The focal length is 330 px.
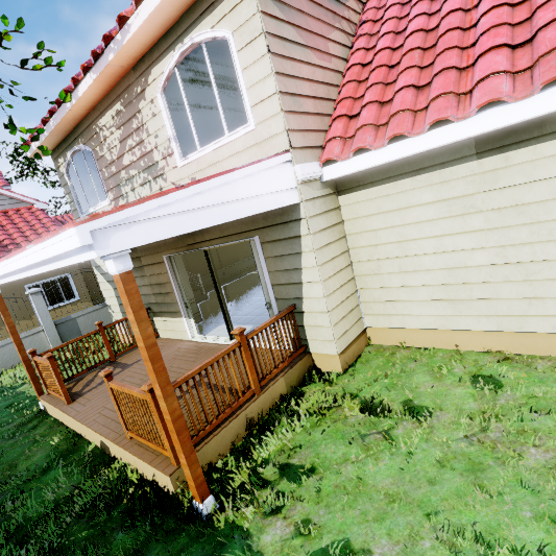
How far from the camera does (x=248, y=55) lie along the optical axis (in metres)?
4.76

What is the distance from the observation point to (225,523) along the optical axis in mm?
3254

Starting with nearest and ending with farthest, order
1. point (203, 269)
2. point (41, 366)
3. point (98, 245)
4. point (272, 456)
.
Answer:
point (98, 245) → point (272, 456) → point (41, 366) → point (203, 269)

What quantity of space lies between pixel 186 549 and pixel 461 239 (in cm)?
503

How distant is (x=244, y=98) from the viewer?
16.4 ft

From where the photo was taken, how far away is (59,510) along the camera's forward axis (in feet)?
12.4

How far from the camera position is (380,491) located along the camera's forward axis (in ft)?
10.6

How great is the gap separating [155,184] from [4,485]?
18.8 feet

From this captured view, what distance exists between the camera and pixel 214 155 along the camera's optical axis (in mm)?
5698

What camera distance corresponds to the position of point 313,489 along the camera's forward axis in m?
3.43

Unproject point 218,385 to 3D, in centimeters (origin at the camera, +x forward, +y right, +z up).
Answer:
(427, -79, -140)

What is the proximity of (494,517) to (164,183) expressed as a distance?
6868mm

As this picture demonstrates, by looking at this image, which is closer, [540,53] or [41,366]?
[540,53]

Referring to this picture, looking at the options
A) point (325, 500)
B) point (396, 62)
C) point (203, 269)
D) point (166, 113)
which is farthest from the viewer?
point (203, 269)

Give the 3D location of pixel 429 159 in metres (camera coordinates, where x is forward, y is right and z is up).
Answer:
(4.86, 2.08, 1.65)

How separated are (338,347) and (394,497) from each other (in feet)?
8.11

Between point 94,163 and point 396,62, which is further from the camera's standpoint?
point 94,163

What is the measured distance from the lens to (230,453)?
13.9ft

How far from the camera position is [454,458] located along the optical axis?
346cm

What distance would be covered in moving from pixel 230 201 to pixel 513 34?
153 inches

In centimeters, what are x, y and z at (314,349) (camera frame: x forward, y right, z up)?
(572, 60, -123)

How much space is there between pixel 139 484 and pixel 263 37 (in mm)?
6061
